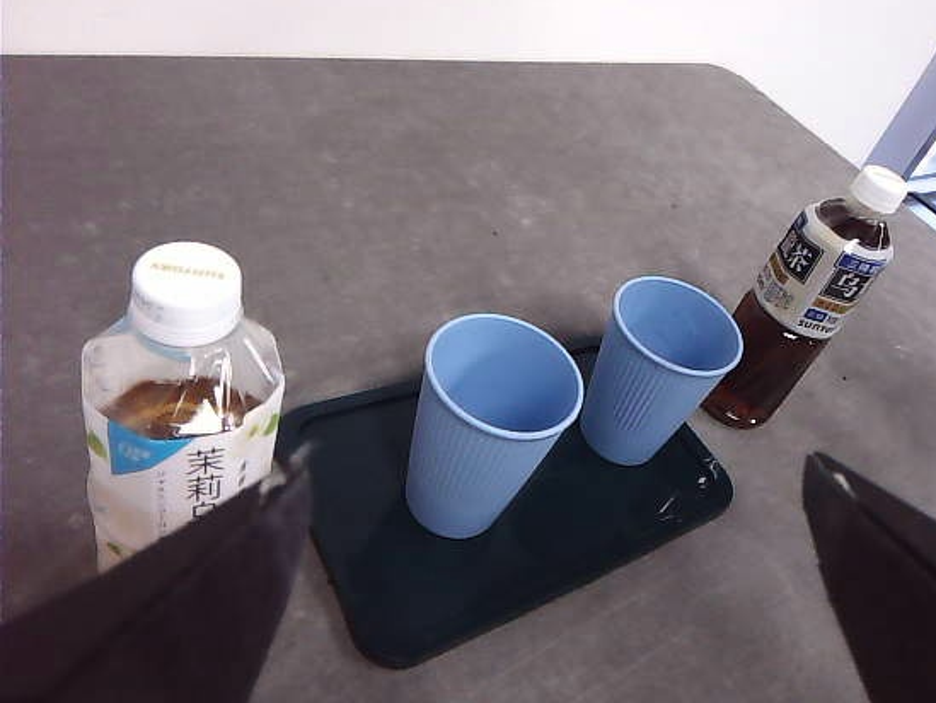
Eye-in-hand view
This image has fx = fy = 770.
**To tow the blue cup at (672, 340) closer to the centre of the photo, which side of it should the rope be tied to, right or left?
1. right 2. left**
2. left

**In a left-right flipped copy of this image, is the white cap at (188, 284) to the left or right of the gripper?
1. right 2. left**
1. right

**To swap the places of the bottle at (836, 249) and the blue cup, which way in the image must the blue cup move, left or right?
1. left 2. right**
2. right

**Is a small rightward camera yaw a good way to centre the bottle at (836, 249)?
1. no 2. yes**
2. yes

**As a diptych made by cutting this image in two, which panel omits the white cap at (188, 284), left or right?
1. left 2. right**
2. right

